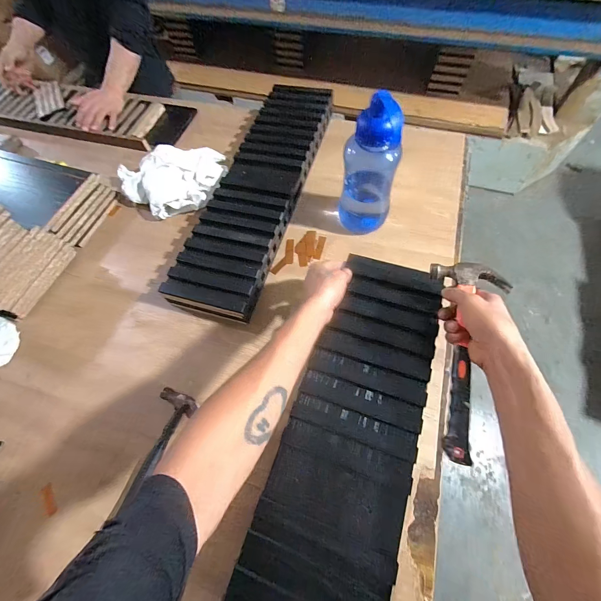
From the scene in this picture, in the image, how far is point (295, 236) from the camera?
2.196ft

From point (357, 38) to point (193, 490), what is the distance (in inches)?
90.44

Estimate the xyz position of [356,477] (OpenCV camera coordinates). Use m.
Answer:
(0.074, 0.234, 0.379)

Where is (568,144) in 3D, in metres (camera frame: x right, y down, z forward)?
(1.450, -0.844, 1.553)

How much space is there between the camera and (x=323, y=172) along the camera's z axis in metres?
0.914

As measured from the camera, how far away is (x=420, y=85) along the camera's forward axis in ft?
5.701

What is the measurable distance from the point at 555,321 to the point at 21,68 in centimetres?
248.1

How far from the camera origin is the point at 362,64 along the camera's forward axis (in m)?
1.788

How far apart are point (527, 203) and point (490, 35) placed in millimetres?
894

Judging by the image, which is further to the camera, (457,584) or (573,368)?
(573,368)

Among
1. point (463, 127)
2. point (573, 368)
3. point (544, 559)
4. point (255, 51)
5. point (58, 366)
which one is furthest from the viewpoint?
point (255, 51)

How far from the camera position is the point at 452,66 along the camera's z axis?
158.8 cm

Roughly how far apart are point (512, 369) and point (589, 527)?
135 mm

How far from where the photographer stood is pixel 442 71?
1.619 metres

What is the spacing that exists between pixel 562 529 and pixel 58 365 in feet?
2.540

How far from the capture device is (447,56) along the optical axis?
1561mm

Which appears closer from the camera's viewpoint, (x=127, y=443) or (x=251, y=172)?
(x=127, y=443)

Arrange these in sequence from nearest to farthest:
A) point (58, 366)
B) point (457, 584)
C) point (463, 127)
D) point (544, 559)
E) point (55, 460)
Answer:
point (544, 559), point (55, 460), point (58, 366), point (457, 584), point (463, 127)

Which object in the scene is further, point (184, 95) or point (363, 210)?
point (184, 95)

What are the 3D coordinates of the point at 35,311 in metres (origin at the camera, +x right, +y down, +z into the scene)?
(-0.559, 0.023, 0.604)

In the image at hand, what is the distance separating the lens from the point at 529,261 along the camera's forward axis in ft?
5.228

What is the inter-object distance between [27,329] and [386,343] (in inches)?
28.23

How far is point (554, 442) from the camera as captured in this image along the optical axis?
0.268 m
